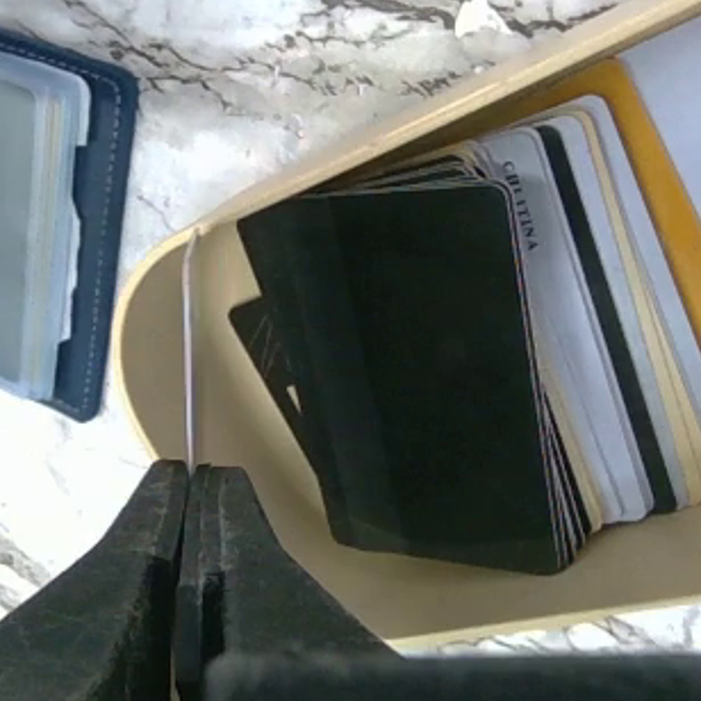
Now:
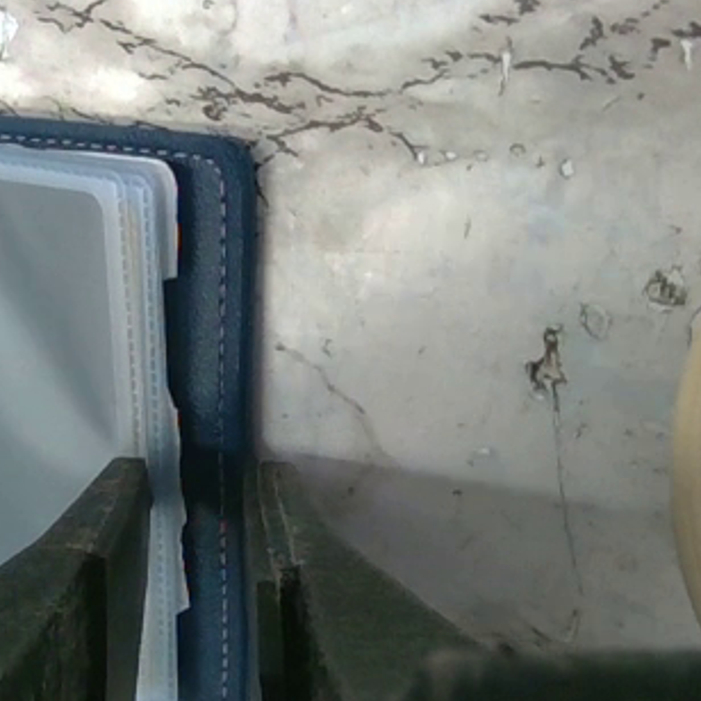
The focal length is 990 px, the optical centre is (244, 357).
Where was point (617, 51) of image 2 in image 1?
[330, 79]
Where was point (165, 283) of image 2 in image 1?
[76, 148]
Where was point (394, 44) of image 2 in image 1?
[221, 45]
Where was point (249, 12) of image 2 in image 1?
[143, 4]
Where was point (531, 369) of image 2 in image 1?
hidden
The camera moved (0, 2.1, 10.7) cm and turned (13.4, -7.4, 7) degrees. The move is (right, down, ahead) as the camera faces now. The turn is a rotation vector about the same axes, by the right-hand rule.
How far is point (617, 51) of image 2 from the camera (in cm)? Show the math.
Same point in image 1: (330, 79)
Lens distortion: small
Without the rotation = (330, 79) rotated by (-13.4, 7.4, -7) degrees = (435, 299)
Disparity in y = 299 - 51 = 248 px
Pixels from centre = 299 - 357 = -58 px
Depth = (focal length × move down - pixels from centre × move ahead) / disparity = (990 × 2.1 - (-58) × 10.7) / 248 = (2079 - (-620.6)) / 248 = 2699.6 / 248 = 10.9 cm
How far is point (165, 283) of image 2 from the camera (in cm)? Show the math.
Same point in image 1: (76, 148)
Lens distortion: small
Without the rotation = (76, 148) rotated by (-13.4, 7.4, -7) degrees = (198, 397)
Disparity in y = 397 - 283 = 114 px
Pixels from centre = 397 - 357 = 40 px
Depth = (focal length × move down - pixels from centre × move ahead) / disparity = (990 × 2.1 - 40 × 10.7) / 114 = (2079 - 428) / 114 = 1651 / 114 = 14.5 cm
